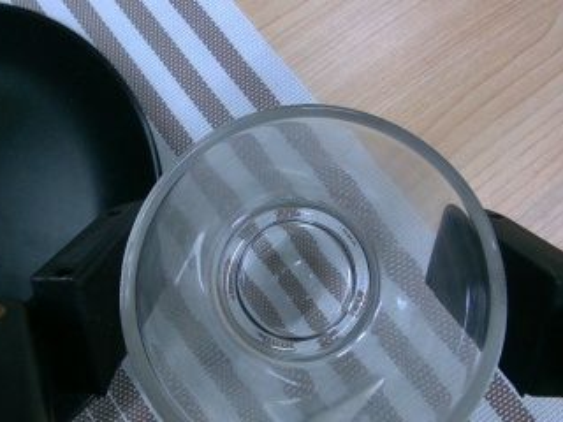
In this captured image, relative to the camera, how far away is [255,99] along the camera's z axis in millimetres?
189

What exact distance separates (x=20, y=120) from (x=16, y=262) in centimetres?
7.1

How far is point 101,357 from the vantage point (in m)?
0.070

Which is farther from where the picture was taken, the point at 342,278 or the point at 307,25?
the point at 307,25

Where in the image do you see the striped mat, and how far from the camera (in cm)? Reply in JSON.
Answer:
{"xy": [178, 60], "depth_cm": 19.3}

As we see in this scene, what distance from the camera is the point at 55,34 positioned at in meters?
0.170

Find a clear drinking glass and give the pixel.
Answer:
[310,271]

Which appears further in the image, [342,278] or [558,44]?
[558,44]

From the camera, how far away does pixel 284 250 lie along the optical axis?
6.54 inches

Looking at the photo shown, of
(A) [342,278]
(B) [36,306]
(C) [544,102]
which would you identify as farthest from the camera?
(C) [544,102]

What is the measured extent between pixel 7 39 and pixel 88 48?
0.155ft

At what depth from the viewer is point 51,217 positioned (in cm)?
18.0

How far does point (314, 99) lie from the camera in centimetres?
18.9

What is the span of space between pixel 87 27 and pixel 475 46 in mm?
201

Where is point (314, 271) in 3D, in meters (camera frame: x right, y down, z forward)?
(0.014, 0.026, 0.163)

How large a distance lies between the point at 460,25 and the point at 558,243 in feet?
0.375

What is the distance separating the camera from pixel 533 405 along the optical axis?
0.559 ft

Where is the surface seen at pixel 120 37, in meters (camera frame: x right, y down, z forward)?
(-0.085, -0.092, 0.195)

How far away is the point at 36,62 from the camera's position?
0.178m
